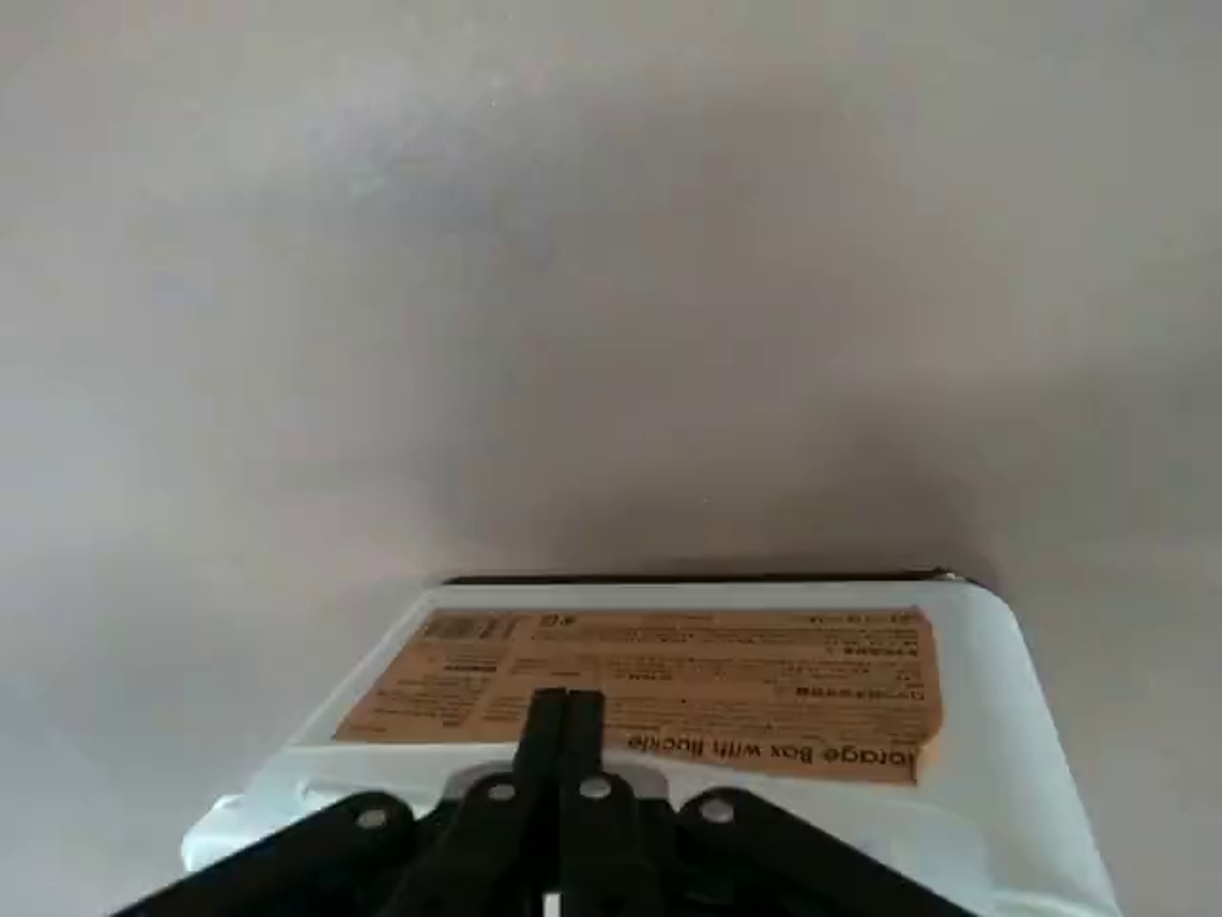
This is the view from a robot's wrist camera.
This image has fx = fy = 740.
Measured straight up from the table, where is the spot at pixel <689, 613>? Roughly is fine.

Around 2 cm.

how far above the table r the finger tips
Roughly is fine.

Around 9 cm.

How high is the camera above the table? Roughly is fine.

Around 19 cm.

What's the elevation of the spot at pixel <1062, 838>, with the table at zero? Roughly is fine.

Around 9 cm.

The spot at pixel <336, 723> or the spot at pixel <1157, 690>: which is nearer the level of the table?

The spot at pixel <1157, 690>.

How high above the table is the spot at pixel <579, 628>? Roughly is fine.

Around 3 cm.

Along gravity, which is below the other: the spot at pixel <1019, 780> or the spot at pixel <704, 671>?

The spot at pixel <704, 671>.

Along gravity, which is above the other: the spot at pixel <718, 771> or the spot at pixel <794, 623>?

The spot at pixel <718, 771>.

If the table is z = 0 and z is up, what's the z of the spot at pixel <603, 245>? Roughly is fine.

Around 0 cm.

